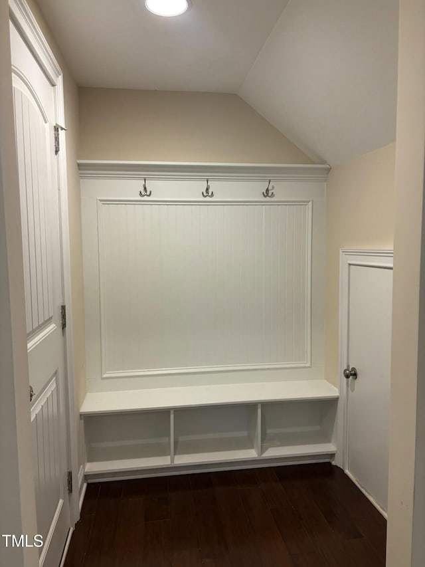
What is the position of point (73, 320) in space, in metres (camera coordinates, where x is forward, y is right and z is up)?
(2.11, -0.79, -0.21)

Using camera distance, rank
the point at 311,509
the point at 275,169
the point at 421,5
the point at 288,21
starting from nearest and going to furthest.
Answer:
the point at 421,5
the point at 288,21
the point at 311,509
the point at 275,169

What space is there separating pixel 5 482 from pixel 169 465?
173 cm

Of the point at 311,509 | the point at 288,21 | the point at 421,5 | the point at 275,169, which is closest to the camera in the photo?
the point at 421,5

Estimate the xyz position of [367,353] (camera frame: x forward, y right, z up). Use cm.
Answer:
(230, 96, -44)

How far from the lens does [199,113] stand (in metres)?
2.57

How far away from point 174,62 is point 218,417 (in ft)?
7.71

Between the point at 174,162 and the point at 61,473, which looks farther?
the point at 174,162

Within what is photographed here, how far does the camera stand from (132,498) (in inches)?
90.3

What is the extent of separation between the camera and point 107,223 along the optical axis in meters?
2.52

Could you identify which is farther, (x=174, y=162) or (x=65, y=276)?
(x=174, y=162)

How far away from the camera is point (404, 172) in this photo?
3.32ft

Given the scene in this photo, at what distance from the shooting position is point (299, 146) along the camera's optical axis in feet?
8.73

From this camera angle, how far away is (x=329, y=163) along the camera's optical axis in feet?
8.68

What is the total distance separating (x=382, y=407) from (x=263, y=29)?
2.13 m

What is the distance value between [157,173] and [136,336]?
3.73 ft

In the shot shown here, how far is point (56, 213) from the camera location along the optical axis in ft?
6.05

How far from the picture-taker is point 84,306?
2510mm

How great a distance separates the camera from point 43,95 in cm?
167

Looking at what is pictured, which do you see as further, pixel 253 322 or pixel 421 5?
pixel 253 322

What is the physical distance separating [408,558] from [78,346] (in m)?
1.88

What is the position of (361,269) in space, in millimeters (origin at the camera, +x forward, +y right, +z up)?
(2320, 933, 87)

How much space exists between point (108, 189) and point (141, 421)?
64.5 inches
